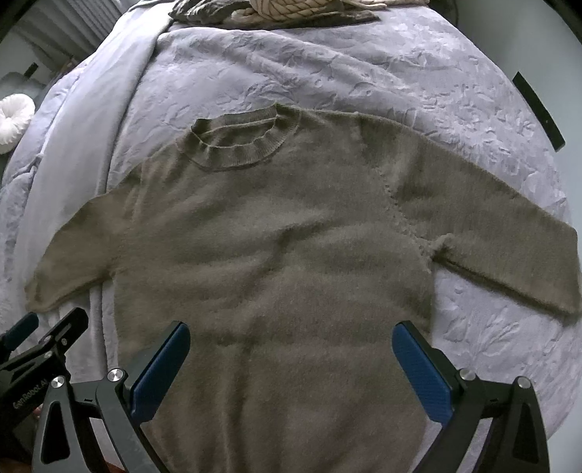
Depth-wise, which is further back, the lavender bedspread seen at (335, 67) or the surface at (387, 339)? That would be the lavender bedspread seen at (335, 67).
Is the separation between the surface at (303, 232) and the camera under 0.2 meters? No.
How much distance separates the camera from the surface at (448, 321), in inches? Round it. 8 inches or so.
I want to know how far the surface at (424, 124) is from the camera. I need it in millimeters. I'd estimate 257 millimeters.
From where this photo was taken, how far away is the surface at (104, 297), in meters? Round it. About 0.29 meters.
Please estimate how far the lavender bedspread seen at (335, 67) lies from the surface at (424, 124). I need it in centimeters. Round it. Somewhere around 15 centimeters.
